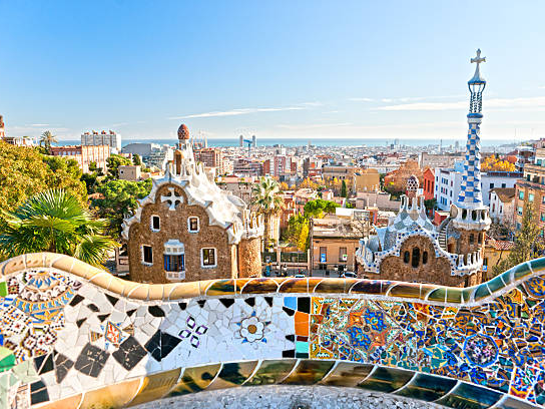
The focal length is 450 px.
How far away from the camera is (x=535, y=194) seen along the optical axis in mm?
35800

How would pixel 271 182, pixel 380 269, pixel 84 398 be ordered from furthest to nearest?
pixel 271 182 > pixel 380 269 > pixel 84 398

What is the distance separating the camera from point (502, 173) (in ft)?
154

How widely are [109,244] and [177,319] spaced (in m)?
4.45

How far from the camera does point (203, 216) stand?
49.0ft

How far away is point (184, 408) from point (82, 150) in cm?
7983

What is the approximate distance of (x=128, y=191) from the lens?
28.7m

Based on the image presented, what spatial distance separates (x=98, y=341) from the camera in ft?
16.7

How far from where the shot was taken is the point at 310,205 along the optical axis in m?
41.1

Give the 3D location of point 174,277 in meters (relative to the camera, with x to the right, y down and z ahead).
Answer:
(-3.24, 2.41, 15.05)

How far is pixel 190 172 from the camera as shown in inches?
593

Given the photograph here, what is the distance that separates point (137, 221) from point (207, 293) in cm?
1026

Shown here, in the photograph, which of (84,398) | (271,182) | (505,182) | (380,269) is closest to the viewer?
(84,398)

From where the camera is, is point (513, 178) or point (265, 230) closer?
point (265, 230)

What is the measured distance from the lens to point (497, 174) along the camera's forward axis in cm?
4675

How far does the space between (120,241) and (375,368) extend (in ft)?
82.7

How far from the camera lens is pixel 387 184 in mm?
72629

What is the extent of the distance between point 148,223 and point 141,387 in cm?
1039

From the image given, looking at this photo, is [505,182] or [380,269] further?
[505,182]

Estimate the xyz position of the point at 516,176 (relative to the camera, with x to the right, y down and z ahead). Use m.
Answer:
(25.26, -2.85, 46.68)

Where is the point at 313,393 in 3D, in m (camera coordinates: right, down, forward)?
(0.46, 2.16, 5.17)

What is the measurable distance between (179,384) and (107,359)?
85cm

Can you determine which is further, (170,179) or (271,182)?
(271,182)
